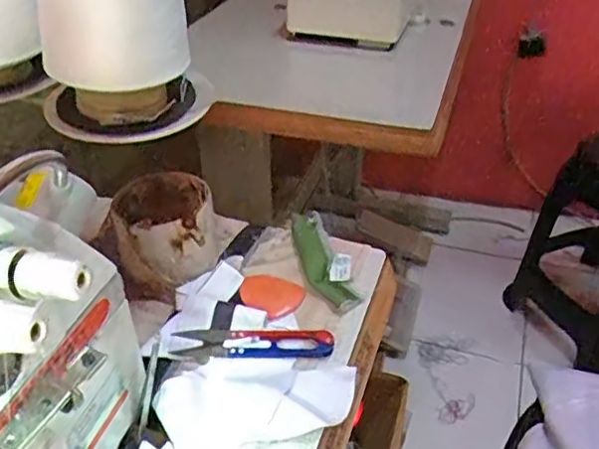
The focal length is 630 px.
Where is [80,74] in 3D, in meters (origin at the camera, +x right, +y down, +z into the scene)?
(-0.151, -0.103, 0.431)

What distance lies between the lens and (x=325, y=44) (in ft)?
3.692

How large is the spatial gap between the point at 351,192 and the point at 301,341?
1384 mm

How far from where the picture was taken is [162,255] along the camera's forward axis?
50.4 cm

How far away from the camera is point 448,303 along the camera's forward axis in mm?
1620

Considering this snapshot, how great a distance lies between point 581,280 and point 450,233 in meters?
0.391

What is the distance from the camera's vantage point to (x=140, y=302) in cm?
51.7

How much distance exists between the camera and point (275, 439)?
1.322 feet

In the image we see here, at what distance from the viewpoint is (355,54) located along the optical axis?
1078 millimetres

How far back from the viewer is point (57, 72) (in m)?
0.432

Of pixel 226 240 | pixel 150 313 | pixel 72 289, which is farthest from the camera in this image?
pixel 226 240

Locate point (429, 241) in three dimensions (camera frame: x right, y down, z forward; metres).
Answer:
(0.388, 0.052, 1.877)

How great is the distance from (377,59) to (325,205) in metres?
0.842

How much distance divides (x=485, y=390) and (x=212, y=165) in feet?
2.655

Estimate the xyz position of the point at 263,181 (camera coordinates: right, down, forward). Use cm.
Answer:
(-6.1, -7.3, 105.2)

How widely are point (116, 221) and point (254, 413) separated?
196 millimetres

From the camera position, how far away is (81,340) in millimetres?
332

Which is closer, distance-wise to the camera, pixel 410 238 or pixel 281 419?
pixel 281 419

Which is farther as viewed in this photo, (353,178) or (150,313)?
(353,178)

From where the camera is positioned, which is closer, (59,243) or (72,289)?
(72,289)

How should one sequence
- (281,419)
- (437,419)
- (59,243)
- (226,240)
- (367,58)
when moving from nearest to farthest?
(59,243) → (281,419) → (226,240) → (367,58) → (437,419)

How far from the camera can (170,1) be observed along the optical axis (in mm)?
433

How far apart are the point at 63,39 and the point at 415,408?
114.3cm
